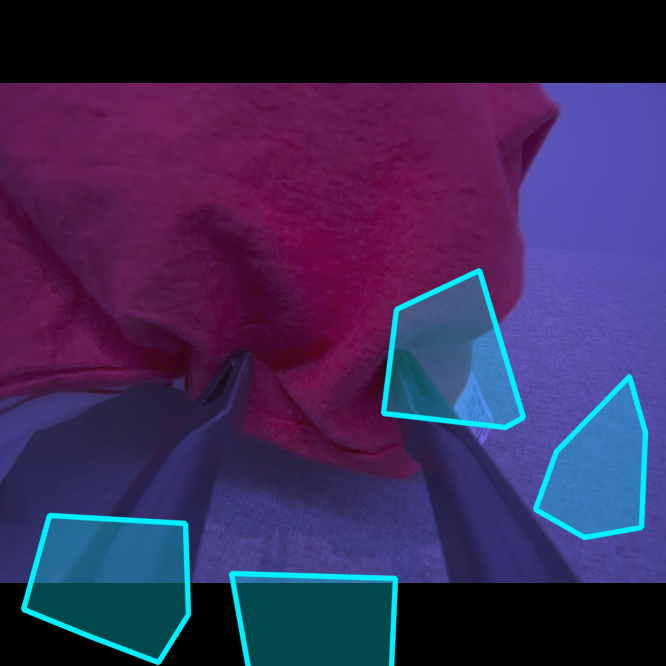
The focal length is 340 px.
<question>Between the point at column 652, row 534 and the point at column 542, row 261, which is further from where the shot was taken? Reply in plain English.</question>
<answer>Of the point at column 542, row 261 and the point at column 652, row 534, the one sitting further away is the point at column 542, row 261.</answer>
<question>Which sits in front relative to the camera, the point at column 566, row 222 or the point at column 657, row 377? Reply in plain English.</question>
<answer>Comparing the point at column 566, row 222 and the point at column 657, row 377, the smaller distance from the camera belongs to the point at column 657, row 377.</answer>
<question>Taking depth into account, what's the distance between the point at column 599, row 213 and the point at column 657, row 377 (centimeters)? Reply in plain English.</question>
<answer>Taking depth into account, the point at column 599, row 213 and the point at column 657, row 377 are 52.1 cm apart.</answer>
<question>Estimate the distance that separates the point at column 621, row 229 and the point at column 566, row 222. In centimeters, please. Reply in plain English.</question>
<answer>The distance from the point at column 621, row 229 to the point at column 566, row 222 is 8.5 cm.</answer>
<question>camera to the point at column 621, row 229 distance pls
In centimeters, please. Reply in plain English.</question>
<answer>In this image, the depth of the point at column 621, row 229 is roughly 59.3 cm.</answer>
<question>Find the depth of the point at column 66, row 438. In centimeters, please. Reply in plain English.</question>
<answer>The camera is separated from the point at column 66, row 438 by 18.3 cm.</answer>
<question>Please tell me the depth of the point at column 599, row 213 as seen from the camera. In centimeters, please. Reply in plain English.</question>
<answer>The point at column 599, row 213 has a depth from the camera of 58.9 cm.</answer>
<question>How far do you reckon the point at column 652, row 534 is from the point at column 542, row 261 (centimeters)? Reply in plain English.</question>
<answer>The actual distance between the point at column 652, row 534 and the point at column 542, row 261 is close to 24.2 cm.</answer>
